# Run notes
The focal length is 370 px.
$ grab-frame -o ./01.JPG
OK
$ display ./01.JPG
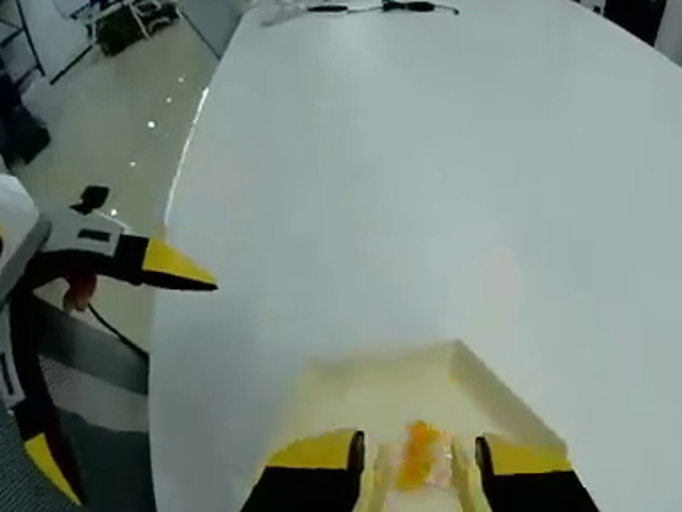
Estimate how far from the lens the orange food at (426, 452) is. roughly 222 mm
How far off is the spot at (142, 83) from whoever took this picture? roughly 2998 mm
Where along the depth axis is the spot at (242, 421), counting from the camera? roughly 279 mm
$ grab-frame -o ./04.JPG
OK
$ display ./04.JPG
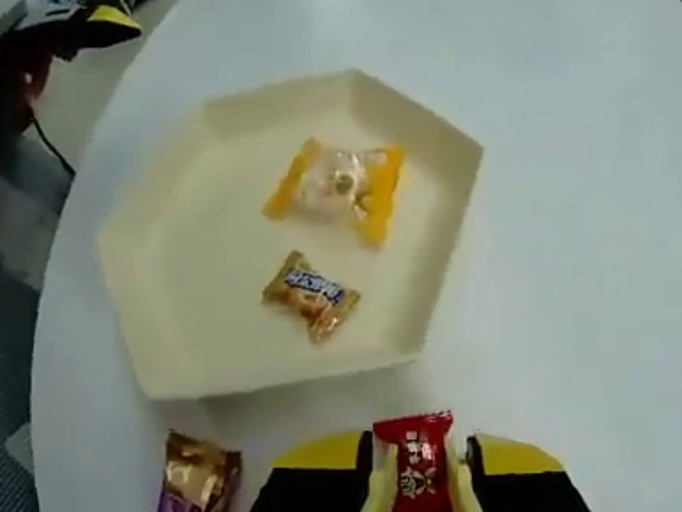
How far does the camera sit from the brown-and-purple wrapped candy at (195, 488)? roughly 128 mm
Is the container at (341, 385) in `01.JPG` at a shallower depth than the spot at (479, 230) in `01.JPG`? yes
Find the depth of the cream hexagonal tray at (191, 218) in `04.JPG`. roughly 224 mm
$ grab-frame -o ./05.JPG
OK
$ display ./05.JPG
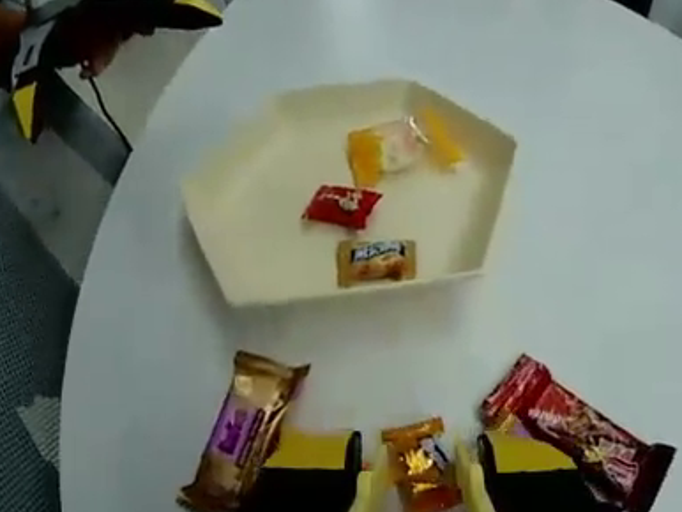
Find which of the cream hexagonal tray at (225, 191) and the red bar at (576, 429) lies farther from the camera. the cream hexagonal tray
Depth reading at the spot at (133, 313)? roughly 213 mm
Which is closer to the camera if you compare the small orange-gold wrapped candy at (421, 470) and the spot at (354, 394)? the small orange-gold wrapped candy at (421, 470)
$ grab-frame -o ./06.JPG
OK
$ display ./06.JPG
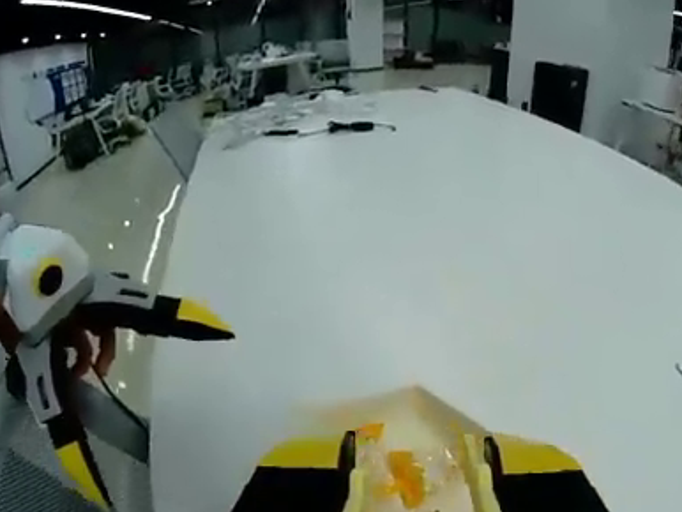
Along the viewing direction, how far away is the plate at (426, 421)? roughly 303 mm
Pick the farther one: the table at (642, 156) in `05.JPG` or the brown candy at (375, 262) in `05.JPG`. the table
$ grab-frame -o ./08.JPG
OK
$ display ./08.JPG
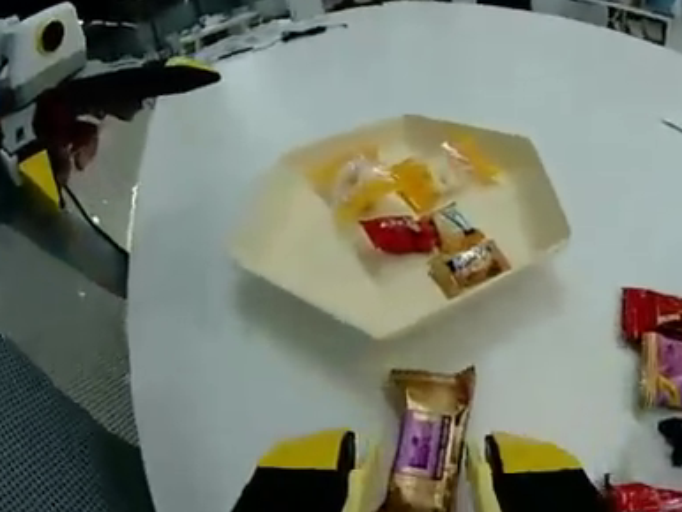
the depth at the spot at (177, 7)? roughly 4393 mm
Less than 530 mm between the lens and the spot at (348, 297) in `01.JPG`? yes
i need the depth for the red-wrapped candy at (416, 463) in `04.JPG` roughly 114 mm
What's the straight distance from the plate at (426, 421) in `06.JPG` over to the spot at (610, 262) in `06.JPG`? roughly 399 mm
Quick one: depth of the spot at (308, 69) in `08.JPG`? roughly 655 mm
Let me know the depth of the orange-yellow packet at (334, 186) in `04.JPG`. roughly 188 mm
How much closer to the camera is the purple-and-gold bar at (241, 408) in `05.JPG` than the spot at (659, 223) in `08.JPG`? 45 mm
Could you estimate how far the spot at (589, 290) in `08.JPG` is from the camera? roughly 176 mm
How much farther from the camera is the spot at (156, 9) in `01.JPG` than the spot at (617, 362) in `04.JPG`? 3985 mm
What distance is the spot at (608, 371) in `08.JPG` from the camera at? roughly 139 mm
